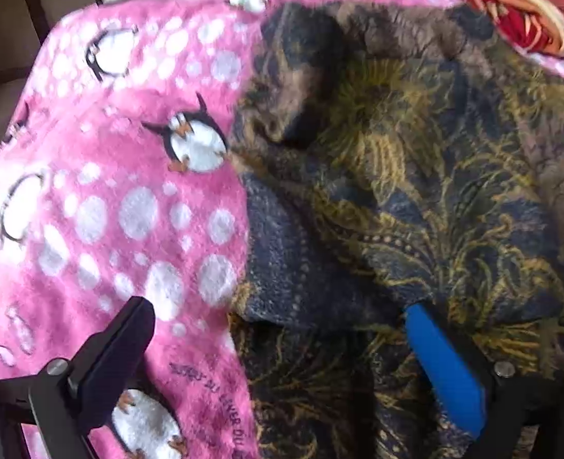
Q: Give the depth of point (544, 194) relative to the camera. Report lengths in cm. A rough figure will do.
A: 13 centimeters
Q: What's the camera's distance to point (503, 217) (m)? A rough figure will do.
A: 0.13 meters
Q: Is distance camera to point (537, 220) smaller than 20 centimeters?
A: Yes
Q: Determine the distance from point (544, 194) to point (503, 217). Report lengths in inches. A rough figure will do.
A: 2 inches
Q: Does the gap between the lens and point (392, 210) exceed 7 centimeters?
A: Yes
